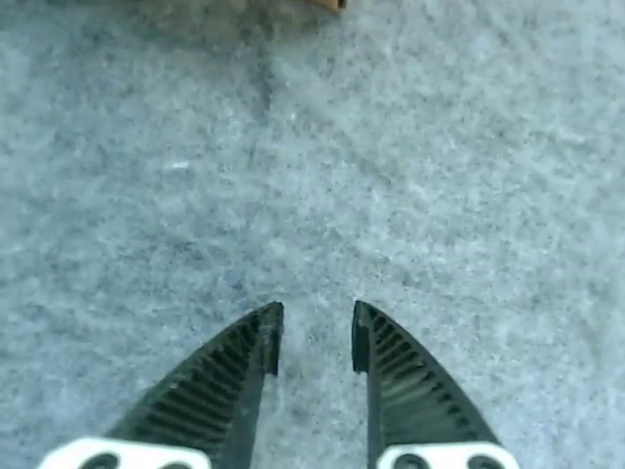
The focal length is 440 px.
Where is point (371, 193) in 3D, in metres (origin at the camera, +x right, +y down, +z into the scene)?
(0.015, -0.013, 0.138)

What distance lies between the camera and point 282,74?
140 millimetres

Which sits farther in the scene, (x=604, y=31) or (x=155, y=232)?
(x=604, y=31)

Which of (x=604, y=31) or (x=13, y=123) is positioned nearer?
(x=13, y=123)

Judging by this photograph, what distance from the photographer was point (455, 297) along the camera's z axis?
0.452 feet

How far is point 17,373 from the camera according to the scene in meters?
0.124

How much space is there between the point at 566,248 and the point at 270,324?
0.099 m

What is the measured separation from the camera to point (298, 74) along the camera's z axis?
140 millimetres

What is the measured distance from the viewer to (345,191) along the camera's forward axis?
0.137 meters

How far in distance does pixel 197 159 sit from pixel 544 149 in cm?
11.2

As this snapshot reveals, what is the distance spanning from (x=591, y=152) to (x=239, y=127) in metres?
0.115

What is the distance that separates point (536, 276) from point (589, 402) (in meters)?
0.042

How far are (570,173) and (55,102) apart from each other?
0.537 ft

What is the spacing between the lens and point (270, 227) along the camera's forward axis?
0.134m

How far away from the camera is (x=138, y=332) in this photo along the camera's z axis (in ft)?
0.419

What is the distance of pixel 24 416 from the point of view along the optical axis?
0.122 m

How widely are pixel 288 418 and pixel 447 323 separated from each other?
2.20 inches

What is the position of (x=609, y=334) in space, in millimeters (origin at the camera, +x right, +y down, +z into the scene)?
(91, 32, 141)

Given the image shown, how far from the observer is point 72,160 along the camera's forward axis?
0.432 feet

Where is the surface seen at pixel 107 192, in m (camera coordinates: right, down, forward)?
(-0.064, -0.012, 0.132)
